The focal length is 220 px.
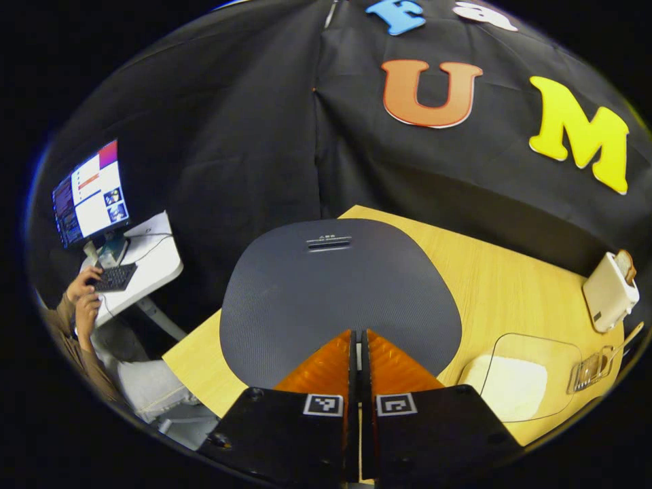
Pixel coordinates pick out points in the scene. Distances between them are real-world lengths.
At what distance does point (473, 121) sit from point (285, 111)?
632mm

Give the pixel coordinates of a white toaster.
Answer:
[609,291]

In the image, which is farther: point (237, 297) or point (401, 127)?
point (401, 127)

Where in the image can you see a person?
[81, 320]

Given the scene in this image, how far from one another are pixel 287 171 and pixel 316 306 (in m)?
0.743

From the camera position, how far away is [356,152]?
666 millimetres

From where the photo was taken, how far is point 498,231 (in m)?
0.475

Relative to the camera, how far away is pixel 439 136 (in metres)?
0.459

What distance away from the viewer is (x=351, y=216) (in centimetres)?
70.2

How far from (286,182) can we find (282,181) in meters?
0.018

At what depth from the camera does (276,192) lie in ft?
2.749

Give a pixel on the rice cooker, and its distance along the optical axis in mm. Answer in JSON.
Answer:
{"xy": [335, 284], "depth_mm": 202}

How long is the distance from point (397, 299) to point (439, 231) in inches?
19.70

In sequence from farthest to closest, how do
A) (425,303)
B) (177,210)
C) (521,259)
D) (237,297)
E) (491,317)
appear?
(177,210)
(521,259)
(491,317)
(237,297)
(425,303)

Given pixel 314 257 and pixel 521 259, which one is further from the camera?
pixel 521 259

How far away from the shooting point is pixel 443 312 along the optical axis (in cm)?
15.8

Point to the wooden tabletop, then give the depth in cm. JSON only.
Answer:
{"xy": [505, 284], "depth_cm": 36.6}

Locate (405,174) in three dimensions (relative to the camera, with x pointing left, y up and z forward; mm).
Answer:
(-234, 244, 586)

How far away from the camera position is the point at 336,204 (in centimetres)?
86.9

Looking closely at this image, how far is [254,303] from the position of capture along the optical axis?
18.7 cm

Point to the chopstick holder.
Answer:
[590,372]

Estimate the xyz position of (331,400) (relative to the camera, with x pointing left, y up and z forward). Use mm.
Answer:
(1, -67, 62)
